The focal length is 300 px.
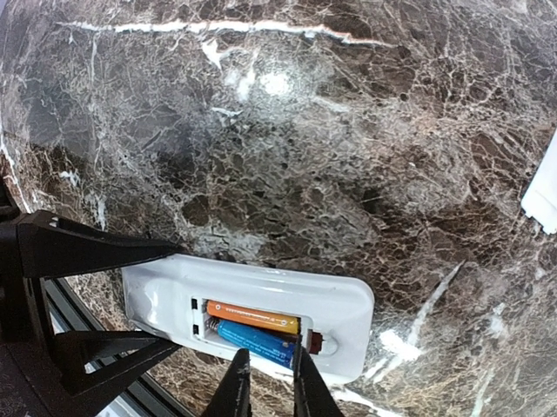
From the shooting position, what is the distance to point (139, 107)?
0.15m

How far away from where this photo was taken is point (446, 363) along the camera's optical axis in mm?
110

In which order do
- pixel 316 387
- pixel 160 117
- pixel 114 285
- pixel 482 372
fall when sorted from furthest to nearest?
pixel 114 285 > pixel 160 117 > pixel 482 372 > pixel 316 387

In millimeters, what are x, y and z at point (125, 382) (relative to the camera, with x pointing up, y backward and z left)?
(-86, -119, 72)

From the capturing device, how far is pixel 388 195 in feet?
0.38

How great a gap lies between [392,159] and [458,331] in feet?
0.27

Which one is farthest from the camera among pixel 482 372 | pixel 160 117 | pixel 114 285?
pixel 114 285

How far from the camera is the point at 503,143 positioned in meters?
0.10

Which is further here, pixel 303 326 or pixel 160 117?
pixel 160 117

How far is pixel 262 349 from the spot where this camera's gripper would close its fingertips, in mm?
24

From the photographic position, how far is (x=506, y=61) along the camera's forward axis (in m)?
0.09

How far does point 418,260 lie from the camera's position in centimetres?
11.3

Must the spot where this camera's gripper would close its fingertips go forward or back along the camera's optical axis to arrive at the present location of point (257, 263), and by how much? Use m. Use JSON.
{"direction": "forward", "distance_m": 0.045}

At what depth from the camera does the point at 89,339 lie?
13.9 centimetres

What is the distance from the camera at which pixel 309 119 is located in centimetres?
12.3

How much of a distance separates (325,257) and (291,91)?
74mm

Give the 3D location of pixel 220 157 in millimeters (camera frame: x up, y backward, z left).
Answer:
(25, -140, 24)

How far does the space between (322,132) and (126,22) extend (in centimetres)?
15.3

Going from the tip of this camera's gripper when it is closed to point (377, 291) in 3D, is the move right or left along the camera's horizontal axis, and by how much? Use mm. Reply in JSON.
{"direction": "right", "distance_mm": 46}

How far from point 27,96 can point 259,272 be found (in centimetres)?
28.4

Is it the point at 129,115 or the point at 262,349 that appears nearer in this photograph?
the point at 262,349

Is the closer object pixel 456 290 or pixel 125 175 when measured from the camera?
pixel 456 290

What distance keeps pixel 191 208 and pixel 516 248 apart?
155mm

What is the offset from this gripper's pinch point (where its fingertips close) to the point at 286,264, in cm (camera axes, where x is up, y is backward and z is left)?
(2.7, -4.0, -0.7)

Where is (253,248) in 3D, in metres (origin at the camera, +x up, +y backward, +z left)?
(-0.018, -0.138, 0.008)

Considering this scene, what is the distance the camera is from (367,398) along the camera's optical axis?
125 millimetres
